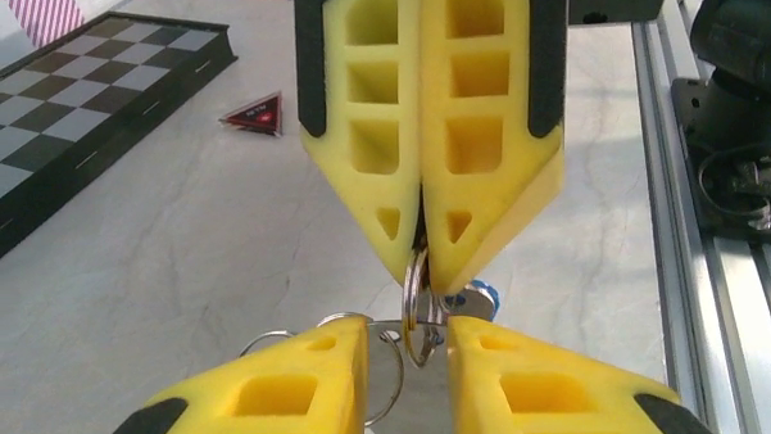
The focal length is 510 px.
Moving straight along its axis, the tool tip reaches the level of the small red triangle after 14.9 inches.
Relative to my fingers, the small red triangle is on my left.
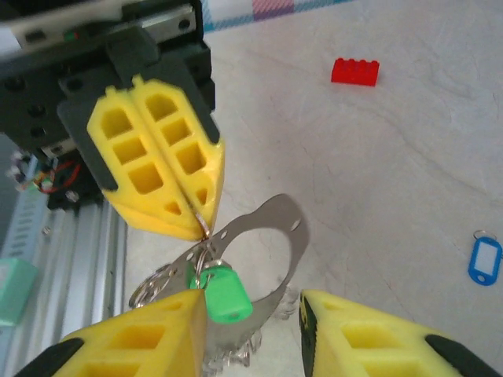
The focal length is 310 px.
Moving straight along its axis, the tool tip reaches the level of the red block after 15.8 inches.
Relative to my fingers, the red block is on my right.
